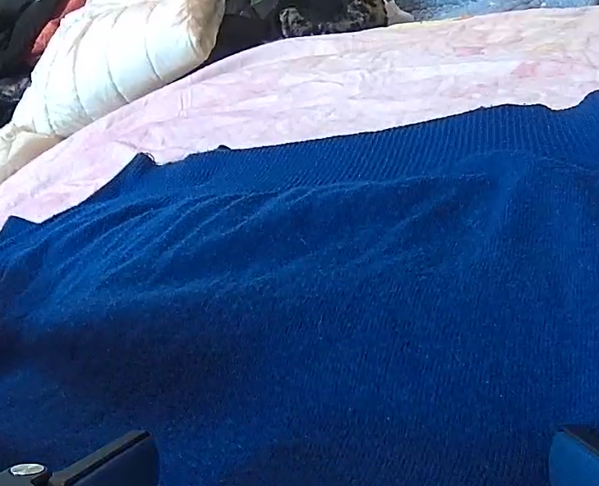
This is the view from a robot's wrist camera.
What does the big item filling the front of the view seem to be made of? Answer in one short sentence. It seems to be made of soft knitted fabric.
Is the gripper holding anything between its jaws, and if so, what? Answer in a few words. Nothing gripped; the jaws are apart
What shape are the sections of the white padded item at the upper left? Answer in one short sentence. They are long, puffy bands separated by seams.
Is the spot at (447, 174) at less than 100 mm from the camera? Nope
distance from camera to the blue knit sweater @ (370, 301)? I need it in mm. That's 198 mm.
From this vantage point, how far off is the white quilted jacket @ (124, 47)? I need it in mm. The white quilted jacket @ (124, 47) sits about 757 mm away.
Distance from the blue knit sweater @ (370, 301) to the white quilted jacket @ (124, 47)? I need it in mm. Roughly 675 mm in a straight line.
